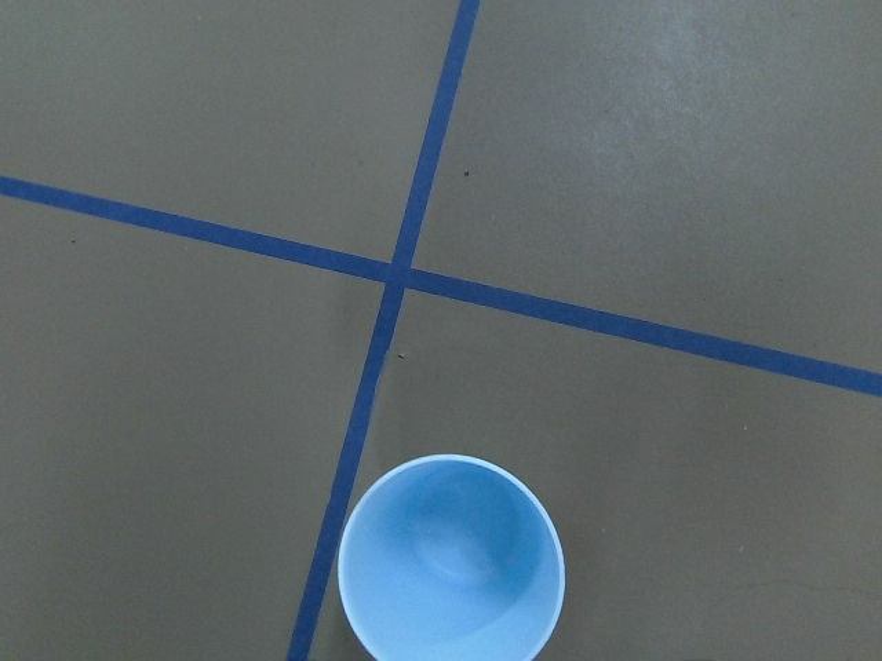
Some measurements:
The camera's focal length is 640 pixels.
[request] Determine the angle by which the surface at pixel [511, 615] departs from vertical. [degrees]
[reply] 7 deg
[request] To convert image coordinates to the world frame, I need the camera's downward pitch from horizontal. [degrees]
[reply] 81 deg
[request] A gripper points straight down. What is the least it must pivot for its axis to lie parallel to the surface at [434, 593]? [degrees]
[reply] 10 deg
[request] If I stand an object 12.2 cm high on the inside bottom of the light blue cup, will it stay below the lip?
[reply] No
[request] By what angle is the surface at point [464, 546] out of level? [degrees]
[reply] 1 deg
